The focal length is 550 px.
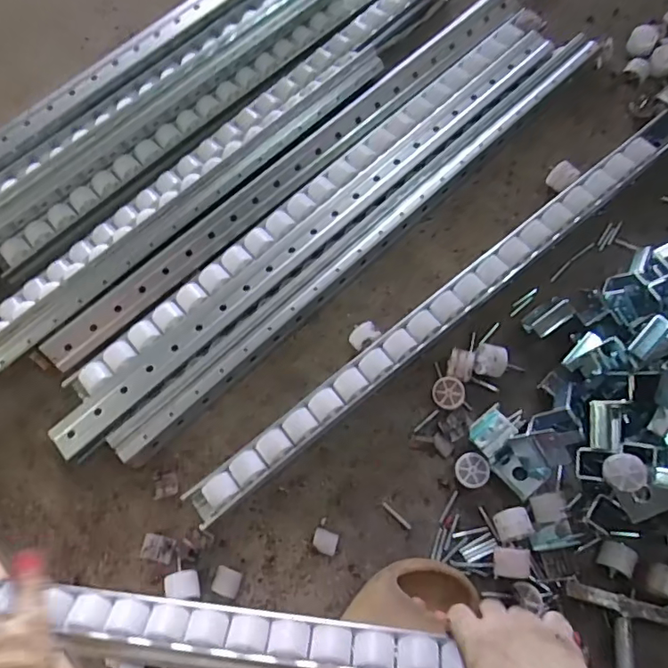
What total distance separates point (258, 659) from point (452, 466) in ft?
0.881

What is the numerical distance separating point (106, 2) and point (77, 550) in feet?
2.842

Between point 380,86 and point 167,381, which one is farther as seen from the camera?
point 380,86

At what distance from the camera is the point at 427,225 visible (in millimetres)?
716

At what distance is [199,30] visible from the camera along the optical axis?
2.578ft

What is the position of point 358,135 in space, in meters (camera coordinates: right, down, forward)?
(0.033, -0.265, 0.730)

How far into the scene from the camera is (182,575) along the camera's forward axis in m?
0.569

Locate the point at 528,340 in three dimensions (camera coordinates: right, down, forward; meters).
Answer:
(0.232, 0.008, 0.652)

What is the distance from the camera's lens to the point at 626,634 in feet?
1.671

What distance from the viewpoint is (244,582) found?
1.883 feet

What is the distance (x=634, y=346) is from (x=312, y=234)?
0.376 metres

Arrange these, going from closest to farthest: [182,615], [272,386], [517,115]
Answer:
[182,615] → [272,386] → [517,115]

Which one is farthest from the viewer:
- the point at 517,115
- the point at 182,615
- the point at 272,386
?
the point at 517,115

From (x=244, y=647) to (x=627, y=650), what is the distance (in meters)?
0.349

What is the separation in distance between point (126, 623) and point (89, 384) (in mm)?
268

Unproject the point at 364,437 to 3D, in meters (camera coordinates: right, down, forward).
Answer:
(0.035, 0.117, 0.616)

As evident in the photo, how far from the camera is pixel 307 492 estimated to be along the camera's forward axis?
60.0 cm

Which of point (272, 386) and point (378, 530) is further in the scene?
point (272, 386)

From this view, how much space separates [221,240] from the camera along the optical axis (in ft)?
2.249

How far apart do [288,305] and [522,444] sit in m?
0.300

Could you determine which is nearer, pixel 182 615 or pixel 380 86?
pixel 182 615

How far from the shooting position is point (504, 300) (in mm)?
662

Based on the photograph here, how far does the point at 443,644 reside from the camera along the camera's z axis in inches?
18.03
